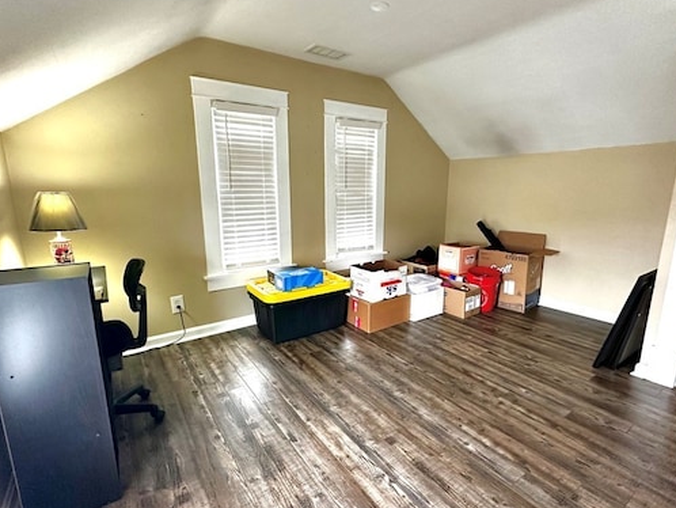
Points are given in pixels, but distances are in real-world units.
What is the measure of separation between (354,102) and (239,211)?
1.72m

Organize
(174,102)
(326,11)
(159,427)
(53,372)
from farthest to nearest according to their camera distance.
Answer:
(174,102) → (326,11) → (159,427) → (53,372)

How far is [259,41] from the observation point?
2.94 metres

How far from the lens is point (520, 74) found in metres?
3.01

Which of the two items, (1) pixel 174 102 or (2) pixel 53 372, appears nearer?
(2) pixel 53 372

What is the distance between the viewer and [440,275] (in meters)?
4.01

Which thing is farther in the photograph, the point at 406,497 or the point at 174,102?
the point at 174,102

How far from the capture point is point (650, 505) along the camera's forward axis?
144cm

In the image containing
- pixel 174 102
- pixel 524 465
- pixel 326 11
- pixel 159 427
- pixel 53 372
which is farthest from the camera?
pixel 174 102

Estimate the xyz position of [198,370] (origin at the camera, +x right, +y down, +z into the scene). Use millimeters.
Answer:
(-1038, 877, 2627)

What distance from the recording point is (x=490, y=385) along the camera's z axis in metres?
2.36

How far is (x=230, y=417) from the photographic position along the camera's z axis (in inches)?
82.2

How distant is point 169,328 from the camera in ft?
9.96

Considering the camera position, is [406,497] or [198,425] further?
[198,425]

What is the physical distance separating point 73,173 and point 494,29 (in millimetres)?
3246

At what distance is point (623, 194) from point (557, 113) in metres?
0.99

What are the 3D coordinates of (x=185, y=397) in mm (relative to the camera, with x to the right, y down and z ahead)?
(-997, 946, 2298)

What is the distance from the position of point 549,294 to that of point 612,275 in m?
0.66

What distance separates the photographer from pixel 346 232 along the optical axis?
3.96m

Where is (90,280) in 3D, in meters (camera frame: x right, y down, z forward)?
(-1.01, 0.11, 1.46)

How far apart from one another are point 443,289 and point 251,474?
8.62 ft

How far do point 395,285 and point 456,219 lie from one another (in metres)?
1.87

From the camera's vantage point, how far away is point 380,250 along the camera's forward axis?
4266 mm
